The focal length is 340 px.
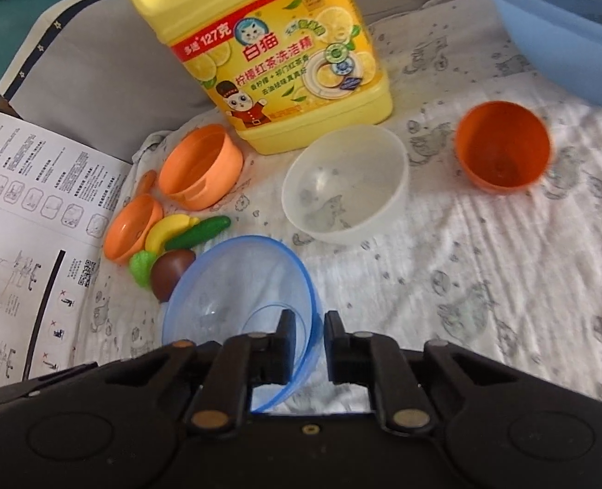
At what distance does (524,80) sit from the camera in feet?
0.728

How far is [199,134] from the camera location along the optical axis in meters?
0.359

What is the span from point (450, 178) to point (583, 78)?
0.141m

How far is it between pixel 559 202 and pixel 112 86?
0.566m

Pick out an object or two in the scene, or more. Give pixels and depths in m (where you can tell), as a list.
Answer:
- tall yellow detergent jug (273,46): 0.220 m
- small orange bowl (502,148): 0.201 m
- white translucent bowl (342,185): 0.266 m
- big blue basin (573,23)
- clear blue bowl (231,282)

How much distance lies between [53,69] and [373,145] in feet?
1.732

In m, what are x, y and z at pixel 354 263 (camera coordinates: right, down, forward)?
(0.036, 0.013, 0.231)

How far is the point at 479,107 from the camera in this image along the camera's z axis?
0.631 ft

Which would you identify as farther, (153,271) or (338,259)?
(153,271)

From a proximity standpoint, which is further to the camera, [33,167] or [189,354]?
[33,167]

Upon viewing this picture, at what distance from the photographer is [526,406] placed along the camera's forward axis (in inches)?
2.02

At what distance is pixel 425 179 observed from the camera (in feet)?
0.760

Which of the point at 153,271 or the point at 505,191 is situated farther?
the point at 153,271

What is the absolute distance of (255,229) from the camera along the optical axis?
287mm

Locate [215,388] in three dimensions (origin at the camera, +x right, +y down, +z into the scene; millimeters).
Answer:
(-18, 31, 67)

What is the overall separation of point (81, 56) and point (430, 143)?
1.624ft

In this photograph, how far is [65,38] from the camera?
346 mm

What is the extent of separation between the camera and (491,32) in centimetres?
25.2
